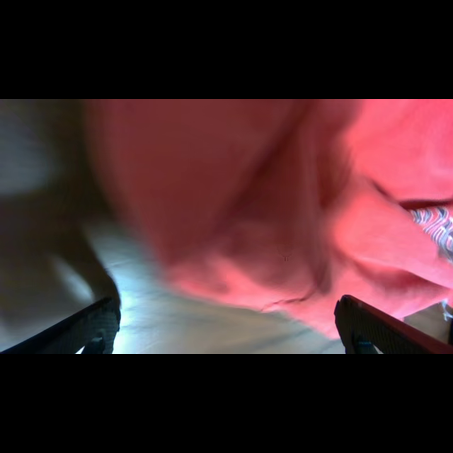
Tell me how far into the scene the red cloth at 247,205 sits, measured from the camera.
109 mm
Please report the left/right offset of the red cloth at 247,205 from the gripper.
10 mm right
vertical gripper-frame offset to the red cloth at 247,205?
33 mm up
